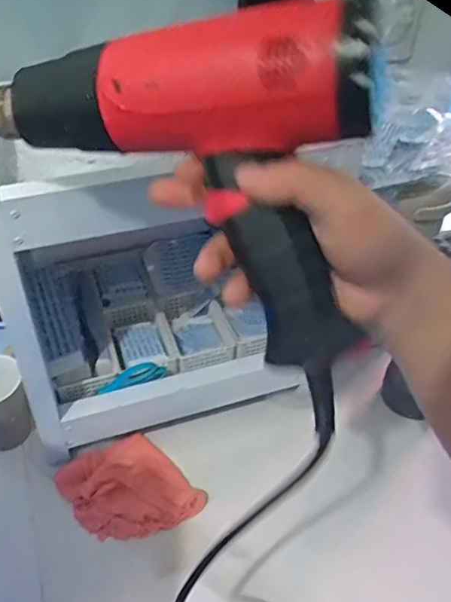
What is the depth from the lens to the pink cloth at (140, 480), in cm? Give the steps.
Edge pixels: (78, 522), (173, 462)
Real span parallel to the image plane ≈ 12.9 cm
Span in pixels = √((173 − 78)² + (522 − 462)²) = 112 px
Focal length ≈ 530 px
Distance from the camera = focal length × real span ÷ span in pixels = 530 × 12.9 ÷ 112 = 61.0 cm
